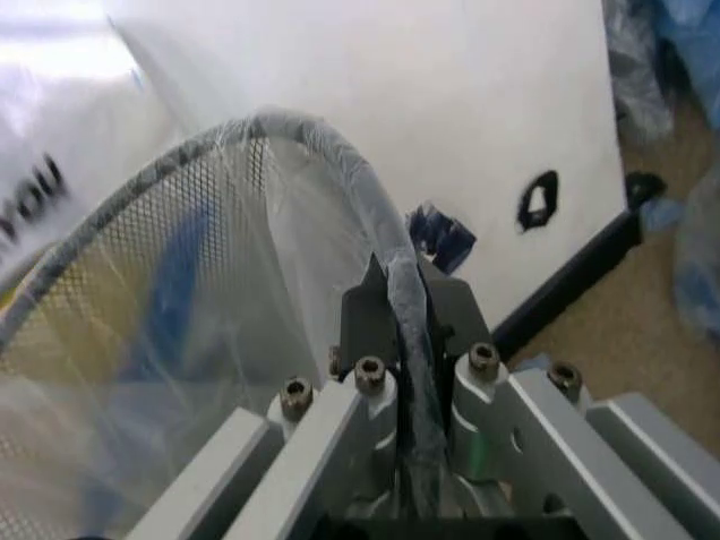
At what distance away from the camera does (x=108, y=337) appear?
19.1 cm

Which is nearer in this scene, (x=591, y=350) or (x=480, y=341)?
(x=480, y=341)

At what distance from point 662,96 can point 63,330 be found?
2.454 feet

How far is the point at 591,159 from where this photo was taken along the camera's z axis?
1.418 ft

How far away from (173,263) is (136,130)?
12.4cm

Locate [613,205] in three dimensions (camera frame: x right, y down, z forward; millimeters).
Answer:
(328, -63, 473)

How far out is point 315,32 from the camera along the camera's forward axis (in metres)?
0.30

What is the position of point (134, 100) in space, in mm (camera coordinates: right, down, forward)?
(-162, -91, 257)

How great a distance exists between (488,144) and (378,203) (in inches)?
12.03

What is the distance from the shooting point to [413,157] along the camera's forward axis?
0.36 meters

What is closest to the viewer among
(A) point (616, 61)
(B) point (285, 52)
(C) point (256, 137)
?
(C) point (256, 137)

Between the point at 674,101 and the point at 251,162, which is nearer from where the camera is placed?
the point at 251,162

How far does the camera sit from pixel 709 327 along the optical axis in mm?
393

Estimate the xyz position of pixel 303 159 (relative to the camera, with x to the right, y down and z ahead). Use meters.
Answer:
(-0.023, -0.034, 0.148)

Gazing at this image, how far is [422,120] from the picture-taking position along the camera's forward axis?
1.154 ft

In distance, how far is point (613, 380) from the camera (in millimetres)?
432

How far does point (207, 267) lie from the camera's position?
193mm

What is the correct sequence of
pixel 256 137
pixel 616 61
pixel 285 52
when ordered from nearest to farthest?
pixel 256 137
pixel 285 52
pixel 616 61

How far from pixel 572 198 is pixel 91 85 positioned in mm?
488

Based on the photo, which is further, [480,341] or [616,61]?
[616,61]

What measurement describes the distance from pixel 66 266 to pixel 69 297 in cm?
1.2

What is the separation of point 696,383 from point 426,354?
45.2 cm

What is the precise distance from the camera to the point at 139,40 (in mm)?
264
